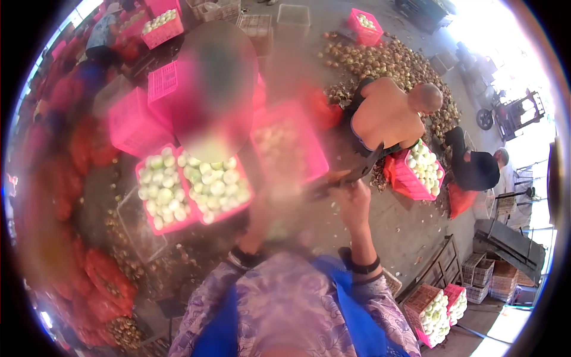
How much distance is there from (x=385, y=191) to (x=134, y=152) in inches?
83.60

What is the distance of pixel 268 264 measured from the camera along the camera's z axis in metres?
0.43

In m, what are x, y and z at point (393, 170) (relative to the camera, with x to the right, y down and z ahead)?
(0.929, -0.095, 1.329)

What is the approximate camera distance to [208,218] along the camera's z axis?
928 mm

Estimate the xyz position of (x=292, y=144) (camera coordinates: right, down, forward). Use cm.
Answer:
(6.5, -25.8, 123.1)

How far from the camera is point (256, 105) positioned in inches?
49.61

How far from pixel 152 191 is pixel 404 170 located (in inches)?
73.63

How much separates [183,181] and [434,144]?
2.31 m

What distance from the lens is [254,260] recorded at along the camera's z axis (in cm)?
41.7

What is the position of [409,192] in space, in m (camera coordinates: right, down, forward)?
(1.109, 0.090, 1.324)

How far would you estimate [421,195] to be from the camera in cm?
124.0

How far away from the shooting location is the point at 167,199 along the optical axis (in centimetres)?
91.9

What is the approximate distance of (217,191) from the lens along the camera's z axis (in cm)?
96.9

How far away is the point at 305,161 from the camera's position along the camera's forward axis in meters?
1.21

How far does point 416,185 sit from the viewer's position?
124.4 cm
